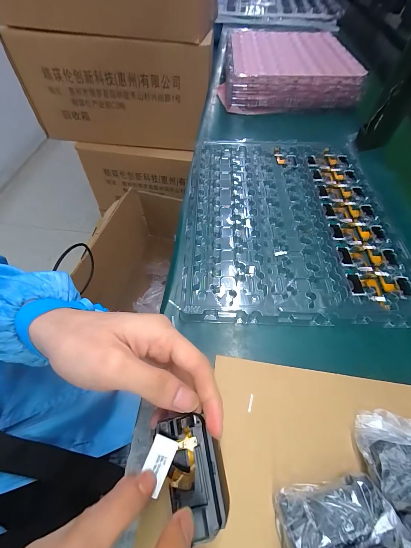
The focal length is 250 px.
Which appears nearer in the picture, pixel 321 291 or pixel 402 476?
pixel 402 476

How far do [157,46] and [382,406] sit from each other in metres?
0.826

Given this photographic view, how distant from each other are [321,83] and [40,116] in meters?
0.794

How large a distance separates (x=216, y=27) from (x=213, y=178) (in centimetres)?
125.7

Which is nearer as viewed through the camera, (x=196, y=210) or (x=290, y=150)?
(x=196, y=210)

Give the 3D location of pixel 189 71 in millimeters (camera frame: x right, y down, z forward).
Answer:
(-42, -535, 658)

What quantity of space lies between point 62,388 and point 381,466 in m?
0.344

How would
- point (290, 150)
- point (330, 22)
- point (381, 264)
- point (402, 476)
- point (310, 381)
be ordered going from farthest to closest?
point (330, 22)
point (290, 150)
point (381, 264)
point (310, 381)
point (402, 476)

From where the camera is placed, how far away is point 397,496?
185 millimetres

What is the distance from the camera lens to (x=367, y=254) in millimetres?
342

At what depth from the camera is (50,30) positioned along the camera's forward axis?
0.620 metres

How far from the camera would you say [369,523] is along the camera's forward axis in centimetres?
17.2

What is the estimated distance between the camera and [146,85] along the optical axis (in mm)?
686

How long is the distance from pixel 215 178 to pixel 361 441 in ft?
1.309

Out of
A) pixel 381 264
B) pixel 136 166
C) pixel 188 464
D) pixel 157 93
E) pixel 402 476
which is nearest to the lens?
pixel 188 464

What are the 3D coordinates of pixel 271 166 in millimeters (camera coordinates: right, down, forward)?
(119, -195, 450)

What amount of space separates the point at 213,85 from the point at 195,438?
77.2 centimetres

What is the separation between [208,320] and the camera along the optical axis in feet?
0.947

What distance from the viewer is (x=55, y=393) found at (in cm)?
31.3

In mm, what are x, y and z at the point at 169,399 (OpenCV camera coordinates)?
(-24, 85, 169)

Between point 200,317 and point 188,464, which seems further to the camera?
point 200,317

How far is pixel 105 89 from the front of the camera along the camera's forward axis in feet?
2.270

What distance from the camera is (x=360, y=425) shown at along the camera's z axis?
0.729 ft
